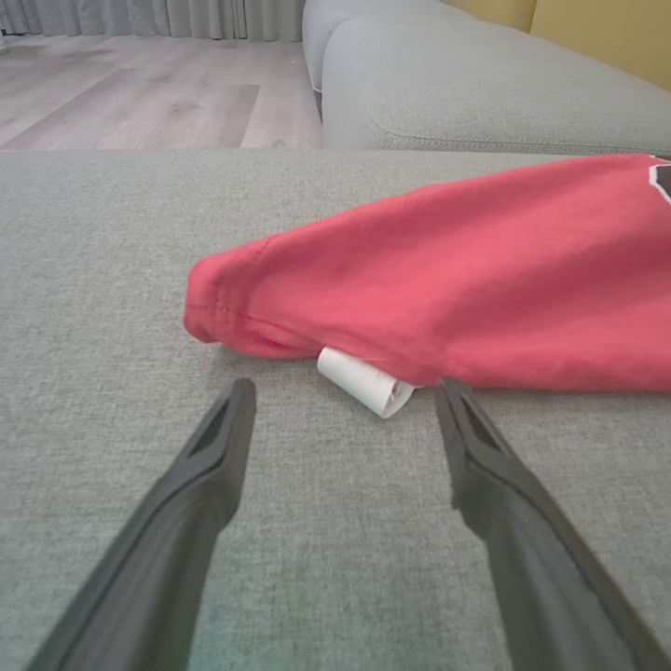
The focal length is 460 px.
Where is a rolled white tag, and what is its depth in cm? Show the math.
Location: (365, 380)
Edges: (317, 363), (404, 405)
Span in pixels = √((404 − 317)² + (405 − 363)²) = 97 px
Real span ≈ 3.1 cm
Distance = focal length × real span / span in pixels = 460 × 3.1 / 97 = 14.7 cm
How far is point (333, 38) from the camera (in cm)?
121.8
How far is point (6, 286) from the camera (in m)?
0.188
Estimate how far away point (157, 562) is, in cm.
6.3
